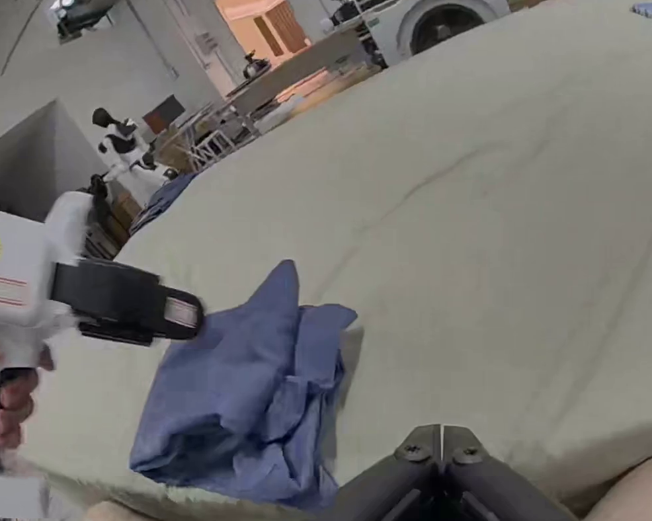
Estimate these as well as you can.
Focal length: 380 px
Prompt: Farther one, point (278,247) or point (521,274)?
Response: point (278,247)

Prompt: Farther one, point (139,381) or point (539,187)?
Response: point (139,381)

Prompt: Farther one, point (487,410) or point (244,494)?
Response: point (244,494)

Prompt: Where along the depth axis is point (572,319), counting from the camera in cm? Digits only.
Response: 18.3

Prompt: If you measured straight from point (521,274) to point (278,247) with a ruler, what would you get in cm? Digits only.
Response: 32.1

Prompt: So how far is point (487,410) from point (139,381) in cm? Digits only.
Response: 46.6

